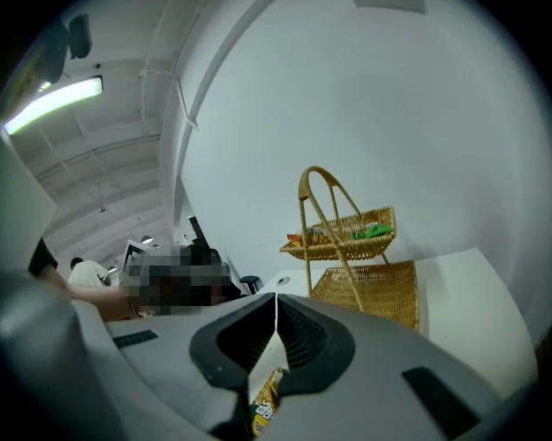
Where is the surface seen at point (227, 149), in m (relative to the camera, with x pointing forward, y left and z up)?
(0.751, 0.300, 0.442)

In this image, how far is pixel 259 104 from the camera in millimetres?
508

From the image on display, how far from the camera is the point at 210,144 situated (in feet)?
2.810

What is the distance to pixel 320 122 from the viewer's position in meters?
0.390

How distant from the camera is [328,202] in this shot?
470 millimetres

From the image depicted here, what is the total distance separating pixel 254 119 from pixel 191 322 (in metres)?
0.734

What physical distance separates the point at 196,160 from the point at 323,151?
1.172 metres

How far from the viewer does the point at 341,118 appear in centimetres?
34.2

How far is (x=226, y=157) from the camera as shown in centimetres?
78.1

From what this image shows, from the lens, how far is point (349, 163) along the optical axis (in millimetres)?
381

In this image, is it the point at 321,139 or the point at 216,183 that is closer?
the point at 321,139

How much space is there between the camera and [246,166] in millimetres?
689

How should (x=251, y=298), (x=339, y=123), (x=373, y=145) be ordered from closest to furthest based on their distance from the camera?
(x=251, y=298) → (x=373, y=145) → (x=339, y=123)

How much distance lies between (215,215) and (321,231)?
1137 millimetres

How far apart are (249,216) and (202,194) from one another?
0.731m

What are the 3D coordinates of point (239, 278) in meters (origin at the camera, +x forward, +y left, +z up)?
(1.325, 0.388, -0.615)

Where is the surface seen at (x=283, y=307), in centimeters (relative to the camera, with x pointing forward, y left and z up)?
(9.0, -0.6, -6.6)

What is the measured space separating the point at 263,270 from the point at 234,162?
2.458 ft

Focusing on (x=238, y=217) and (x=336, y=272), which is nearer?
(x=336, y=272)

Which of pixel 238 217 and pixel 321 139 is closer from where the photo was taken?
pixel 321 139

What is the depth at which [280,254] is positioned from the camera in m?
0.747

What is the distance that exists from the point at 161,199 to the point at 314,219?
480.4 cm

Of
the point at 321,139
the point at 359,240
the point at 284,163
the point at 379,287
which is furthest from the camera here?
the point at 284,163
